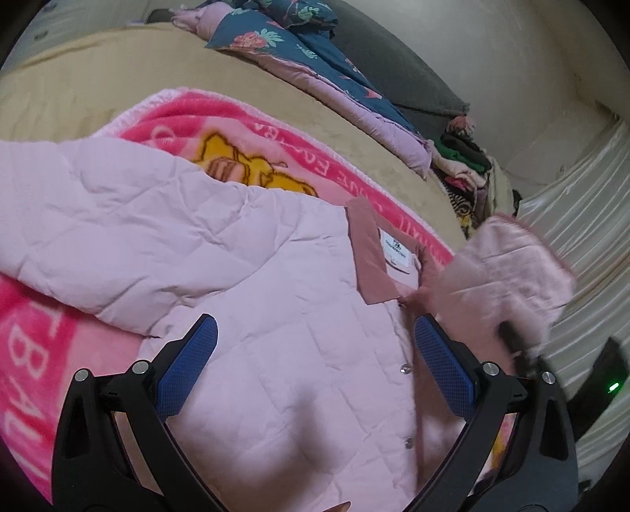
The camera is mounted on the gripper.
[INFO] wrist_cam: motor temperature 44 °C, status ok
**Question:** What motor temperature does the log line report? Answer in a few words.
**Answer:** 44 °C

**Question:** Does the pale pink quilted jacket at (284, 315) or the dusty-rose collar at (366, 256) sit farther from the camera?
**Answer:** The dusty-rose collar.

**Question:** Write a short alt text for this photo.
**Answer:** Gripper over a jacket on a bed

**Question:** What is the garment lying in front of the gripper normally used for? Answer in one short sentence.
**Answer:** It is worn over other clothes to keep a person warm.

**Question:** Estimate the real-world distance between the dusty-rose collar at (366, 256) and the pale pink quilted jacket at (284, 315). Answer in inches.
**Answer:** 6.3 in.

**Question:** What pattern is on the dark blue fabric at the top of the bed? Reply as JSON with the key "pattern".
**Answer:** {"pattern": "floral"}

